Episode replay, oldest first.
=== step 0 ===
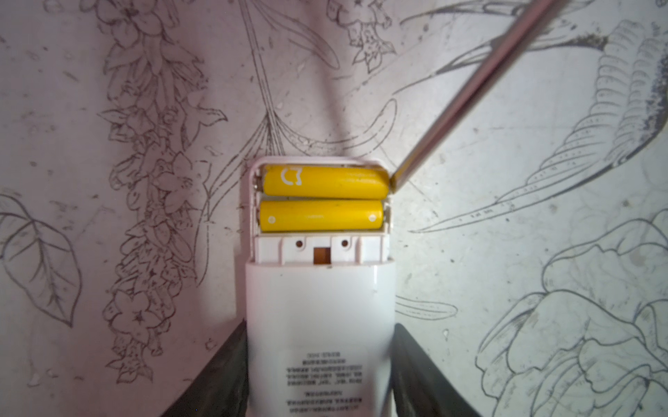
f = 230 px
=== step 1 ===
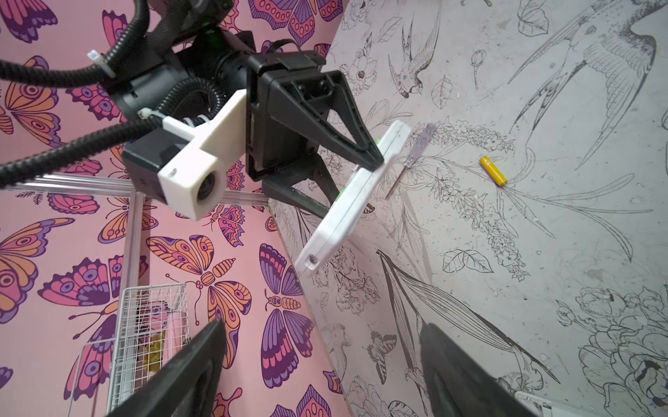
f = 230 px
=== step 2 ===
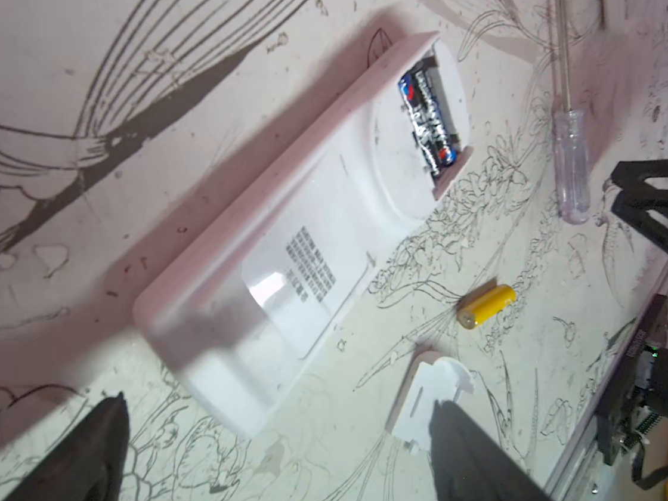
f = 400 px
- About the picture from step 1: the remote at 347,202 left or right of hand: right
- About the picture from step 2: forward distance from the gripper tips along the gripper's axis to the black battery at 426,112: 88mm
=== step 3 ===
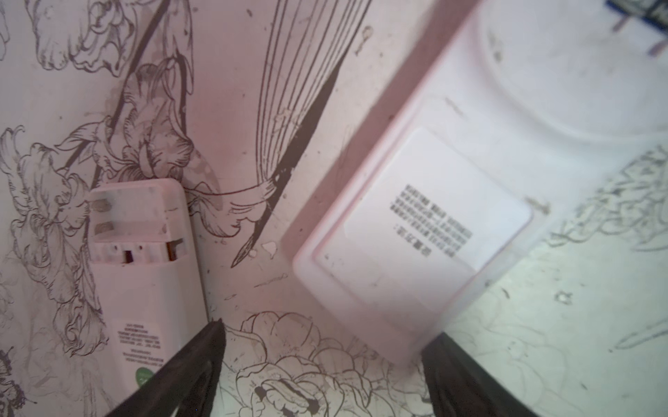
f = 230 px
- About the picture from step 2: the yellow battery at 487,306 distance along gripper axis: 103mm
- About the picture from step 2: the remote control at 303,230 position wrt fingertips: right: 9mm / up: 24mm / forward: 44mm
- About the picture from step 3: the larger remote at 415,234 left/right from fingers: right: 31mm
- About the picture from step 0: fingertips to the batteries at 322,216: 49mm
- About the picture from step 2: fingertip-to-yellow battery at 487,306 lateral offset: right: 114mm
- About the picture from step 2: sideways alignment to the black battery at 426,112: right: 59mm
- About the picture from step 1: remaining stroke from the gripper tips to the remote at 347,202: 56mm
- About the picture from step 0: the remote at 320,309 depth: 78mm
